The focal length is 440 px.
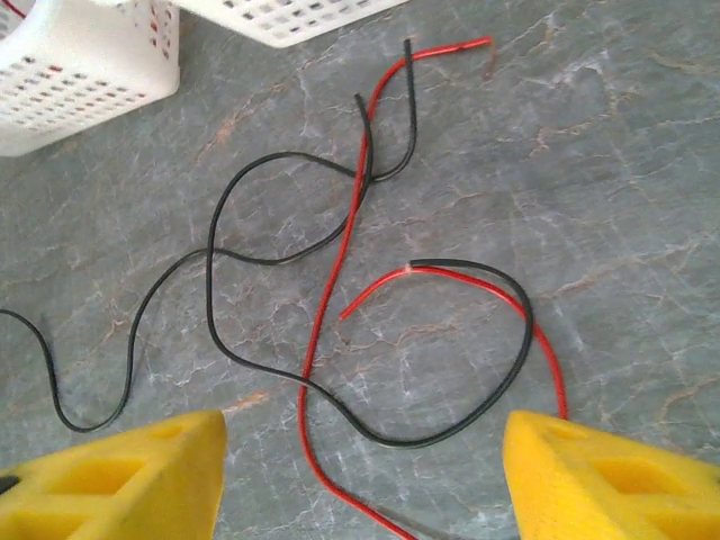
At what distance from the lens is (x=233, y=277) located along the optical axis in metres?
0.26

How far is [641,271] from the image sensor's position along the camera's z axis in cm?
17.6

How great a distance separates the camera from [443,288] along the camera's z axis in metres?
0.21

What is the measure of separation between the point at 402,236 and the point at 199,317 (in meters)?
0.14

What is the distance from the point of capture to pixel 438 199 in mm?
216

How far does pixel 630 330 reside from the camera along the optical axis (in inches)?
6.85

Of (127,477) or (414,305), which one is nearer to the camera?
(127,477)

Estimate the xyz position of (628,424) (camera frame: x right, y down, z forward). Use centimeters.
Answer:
(10.3, 6.2, 16.9)

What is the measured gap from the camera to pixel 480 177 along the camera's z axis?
0.21m

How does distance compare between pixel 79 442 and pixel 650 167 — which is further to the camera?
pixel 79 442

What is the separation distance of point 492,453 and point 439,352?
0.05 meters

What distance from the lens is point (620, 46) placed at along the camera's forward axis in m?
0.19

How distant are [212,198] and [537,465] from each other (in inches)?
9.89

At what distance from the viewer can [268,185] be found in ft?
0.86

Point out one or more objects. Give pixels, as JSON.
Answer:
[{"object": "long red strand", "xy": [324, 304]}, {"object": "black strand", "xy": [209, 293]}]

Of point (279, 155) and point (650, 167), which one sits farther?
point (279, 155)

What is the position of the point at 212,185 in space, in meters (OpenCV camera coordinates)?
(-0.098, -0.052, 0.281)

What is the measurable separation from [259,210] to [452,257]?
0.12 metres
